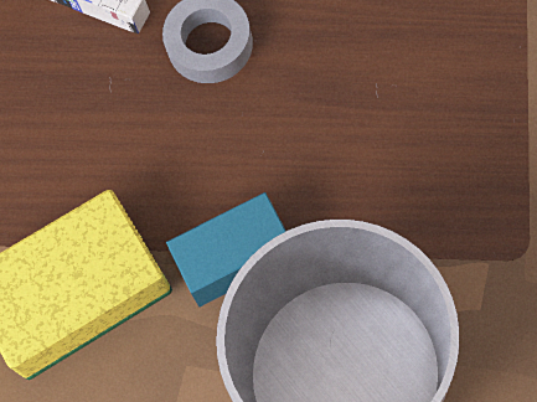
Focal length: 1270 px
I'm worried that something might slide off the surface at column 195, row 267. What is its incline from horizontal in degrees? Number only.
0
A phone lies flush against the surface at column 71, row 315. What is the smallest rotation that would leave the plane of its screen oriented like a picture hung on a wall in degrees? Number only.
90
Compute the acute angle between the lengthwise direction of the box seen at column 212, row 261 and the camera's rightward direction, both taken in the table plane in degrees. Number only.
26
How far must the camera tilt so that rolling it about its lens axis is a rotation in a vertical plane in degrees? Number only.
70
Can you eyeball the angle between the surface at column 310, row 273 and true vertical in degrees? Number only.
3
